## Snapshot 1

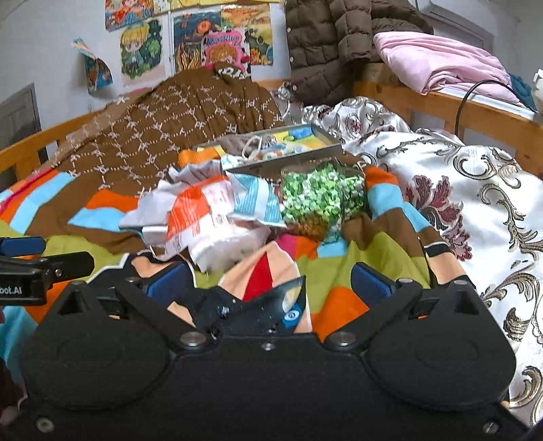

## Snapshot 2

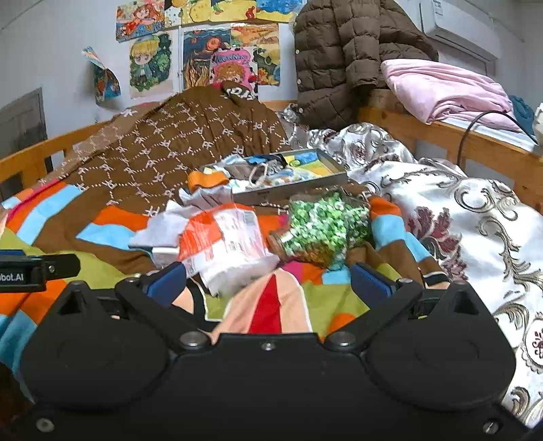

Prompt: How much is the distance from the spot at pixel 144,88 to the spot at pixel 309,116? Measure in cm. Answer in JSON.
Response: {"value_cm": 94.6}

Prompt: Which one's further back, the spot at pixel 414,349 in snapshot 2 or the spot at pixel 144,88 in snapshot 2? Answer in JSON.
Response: {"value": "spot at pixel 144,88 in snapshot 2"}

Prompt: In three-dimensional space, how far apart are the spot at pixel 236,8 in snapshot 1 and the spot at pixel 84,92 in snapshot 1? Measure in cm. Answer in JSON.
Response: {"value_cm": 96.0}

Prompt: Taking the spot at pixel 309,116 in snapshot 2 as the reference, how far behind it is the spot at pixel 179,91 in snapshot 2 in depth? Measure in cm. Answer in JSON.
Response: {"value_cm": 19.5}

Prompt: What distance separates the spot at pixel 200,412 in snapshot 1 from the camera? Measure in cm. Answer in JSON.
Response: {"value_cm": 3.8}

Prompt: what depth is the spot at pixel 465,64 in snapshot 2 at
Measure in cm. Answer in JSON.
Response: {"value_cm": 121.9}

